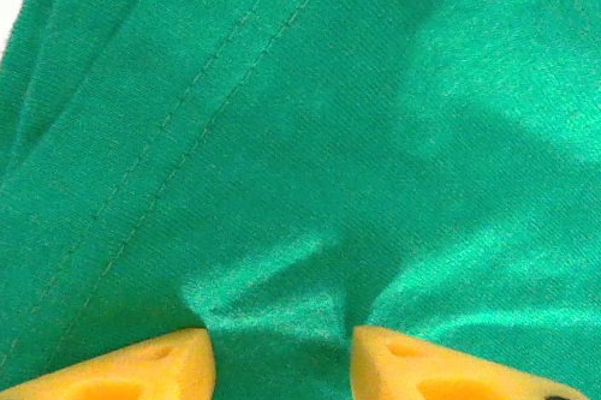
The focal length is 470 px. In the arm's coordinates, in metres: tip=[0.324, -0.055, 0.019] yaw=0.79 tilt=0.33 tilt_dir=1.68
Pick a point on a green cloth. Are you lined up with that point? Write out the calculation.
Green cloth: at (293, 114)
Where the gripper would land: (278, 351)
Offset right in the image ~ 0.003 m
Offset up in the image ~ 0.047 m
Image right, in the arm's axes = (cos(yaw), sin(yaw)) = (cos(0.79), sin(0.79)) = (0.704, 0.710)
Image up, in the arm's axes = (-sin(yaw), cos(yaw)) = (-0.710, 0.704)
Move = offset right * image right + offset up * image up = 0.003 * (0.704, 0.710) + 0.047 * (-0.710, 0.704) = (-0.031, 0.035) m
New position = tip + move = (0.324, -0.055) + (-0.031, 0.035) = (0.293, -0.020) m
Distance to move = sqrt((-0.031)**2 + 0.035**2) = 0.047 m
Lined up (within 0.02 m)? 0.047 >= 0.02, so no
